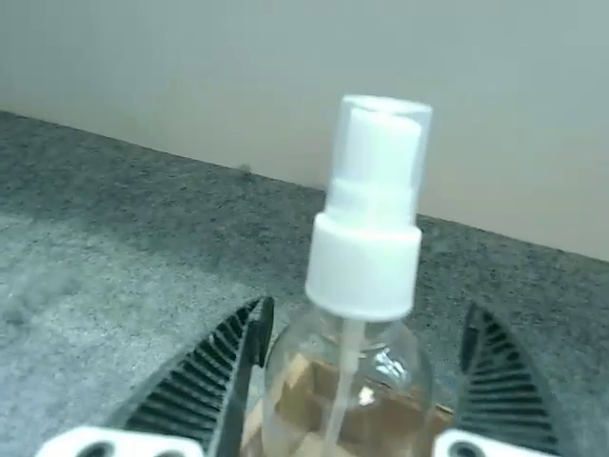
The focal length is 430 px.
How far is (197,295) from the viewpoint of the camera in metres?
0.24

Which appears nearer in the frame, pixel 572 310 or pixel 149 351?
pixel 149 351

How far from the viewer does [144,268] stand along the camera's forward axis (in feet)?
0.83

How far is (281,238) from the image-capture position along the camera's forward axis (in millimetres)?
278

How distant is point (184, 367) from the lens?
0.09m

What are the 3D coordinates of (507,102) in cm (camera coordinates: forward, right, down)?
(24.2, 10.8, -7.1)

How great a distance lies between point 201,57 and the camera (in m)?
0.30

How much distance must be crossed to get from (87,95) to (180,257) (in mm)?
200

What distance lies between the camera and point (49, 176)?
0.33 metres

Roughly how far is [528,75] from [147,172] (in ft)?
0.89

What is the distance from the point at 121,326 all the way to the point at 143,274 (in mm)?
38

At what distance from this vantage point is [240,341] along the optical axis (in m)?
0.10

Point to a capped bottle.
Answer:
(400, 372)

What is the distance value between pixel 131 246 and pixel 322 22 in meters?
0.18

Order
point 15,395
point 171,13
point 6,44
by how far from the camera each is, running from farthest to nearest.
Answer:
point 6,44 > point 171,13 > point 15,395

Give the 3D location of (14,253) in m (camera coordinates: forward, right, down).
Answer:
(0.260, -0.182, 0.015)

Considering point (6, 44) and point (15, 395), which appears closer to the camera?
point (15, 395)

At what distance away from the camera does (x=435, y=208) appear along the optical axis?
0.30 metres
